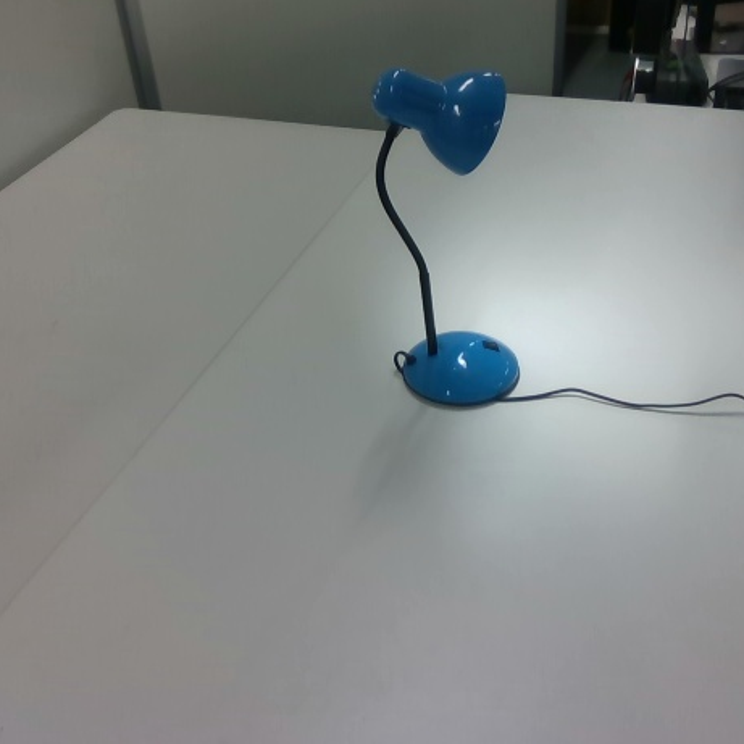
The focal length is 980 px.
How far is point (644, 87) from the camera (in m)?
0.983
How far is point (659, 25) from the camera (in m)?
0.931
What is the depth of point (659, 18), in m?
0.928
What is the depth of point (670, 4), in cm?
96.1
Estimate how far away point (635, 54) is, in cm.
95.2
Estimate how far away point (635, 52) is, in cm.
95.0
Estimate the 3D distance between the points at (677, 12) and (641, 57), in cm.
10.0
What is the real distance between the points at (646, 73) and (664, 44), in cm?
10.0
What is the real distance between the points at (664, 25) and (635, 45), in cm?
4.3
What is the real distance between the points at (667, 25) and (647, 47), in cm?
3.7
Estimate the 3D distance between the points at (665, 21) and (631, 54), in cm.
5.0
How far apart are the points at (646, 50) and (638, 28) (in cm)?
2.3
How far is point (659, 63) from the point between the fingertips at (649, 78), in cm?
4.4
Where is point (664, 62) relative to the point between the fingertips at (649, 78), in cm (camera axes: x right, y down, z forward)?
2.3, -2.5, 2.8
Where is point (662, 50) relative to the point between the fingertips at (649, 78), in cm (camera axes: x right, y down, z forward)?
2.0, -3.6, 2.2
